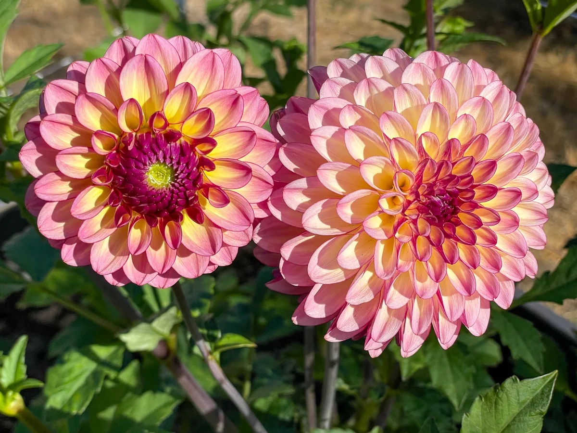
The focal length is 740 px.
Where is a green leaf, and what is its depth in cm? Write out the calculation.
Position in the image: (81, 376)
Edges: (46, 406), (119, 345)
Span in the image = √((119 − 46)² + (406 − 345)²) = 95 px
Real span ≈ 4.7 cm
Distance = focal length × real span ÷ span in the image = 740 × 4.7 ÷ 95 = 36.6 cm
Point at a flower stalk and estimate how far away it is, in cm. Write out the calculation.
Position in the image: (528, 64)
Edges: (517, 100), (539, 31)
Span in the image = √((539 − 517)² + (100 − 31)²) = 72 px
Real span ≈ 3.2 cm
Distance = focal length × real span ÷ span in the image = 740 × 3.2 ÷ 72 = 32.9 cm
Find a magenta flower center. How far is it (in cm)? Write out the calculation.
Position in the image: (156, 176)
Edges: (107, 164), (201, 183)
Span in the image = √((201 − 107)² + (183 − 164)²) = 96 px
Real span ≈ 3.4 cm
Distance = focal length × real span ÷ span in the image = 740 × 3.4 ÷ 96 = 26.2 cm
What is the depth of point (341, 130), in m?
0.256
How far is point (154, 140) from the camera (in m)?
0.266
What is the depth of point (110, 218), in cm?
26.6
